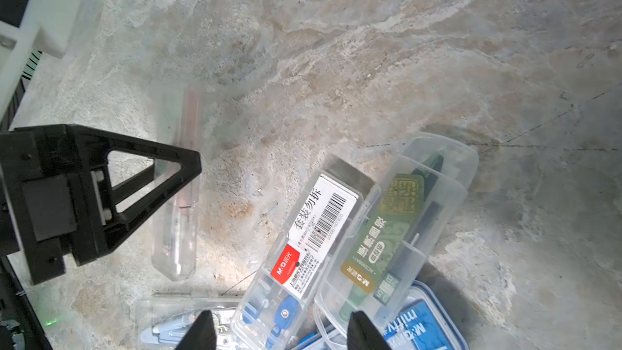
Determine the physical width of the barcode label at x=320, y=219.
31 mm.
